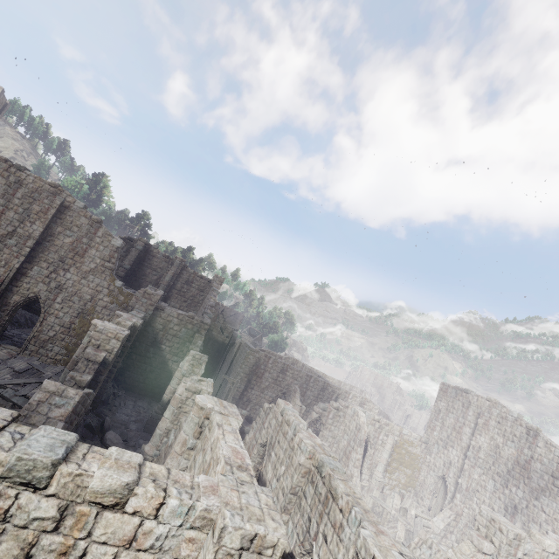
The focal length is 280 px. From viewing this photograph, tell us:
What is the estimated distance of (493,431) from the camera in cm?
2356

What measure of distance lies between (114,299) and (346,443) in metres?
22.9

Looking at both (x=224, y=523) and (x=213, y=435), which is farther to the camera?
(x=213, y=435)

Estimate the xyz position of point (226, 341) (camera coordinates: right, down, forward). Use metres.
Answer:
(-7.71, 9.11, 40.78)

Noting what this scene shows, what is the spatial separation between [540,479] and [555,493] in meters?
0.98

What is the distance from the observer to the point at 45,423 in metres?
9.26

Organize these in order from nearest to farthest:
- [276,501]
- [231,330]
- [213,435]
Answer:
[213,435], [276,501], [231,330]

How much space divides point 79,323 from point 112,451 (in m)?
20.5

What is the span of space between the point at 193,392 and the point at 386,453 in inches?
854

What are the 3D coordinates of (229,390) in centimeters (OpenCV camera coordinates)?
(-483, 1072, 2691)

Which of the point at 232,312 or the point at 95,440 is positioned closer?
the point at 95,440

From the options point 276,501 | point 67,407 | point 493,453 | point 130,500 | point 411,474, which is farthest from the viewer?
point 411,474

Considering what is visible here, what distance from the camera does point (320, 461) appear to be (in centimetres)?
984

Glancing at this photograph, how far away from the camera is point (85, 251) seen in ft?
70.7

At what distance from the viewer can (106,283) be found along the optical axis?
22.0 metres

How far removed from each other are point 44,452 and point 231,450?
4064 millimetres

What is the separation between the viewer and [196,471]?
309 inches

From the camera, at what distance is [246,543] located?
15.3 ft

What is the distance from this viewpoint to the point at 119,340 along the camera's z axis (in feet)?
42.8

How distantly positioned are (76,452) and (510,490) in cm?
2928

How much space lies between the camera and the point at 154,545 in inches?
179

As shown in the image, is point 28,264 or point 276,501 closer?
point 276,501

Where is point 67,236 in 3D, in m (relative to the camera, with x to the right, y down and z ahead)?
(-16.07, -3.28, 21.20)
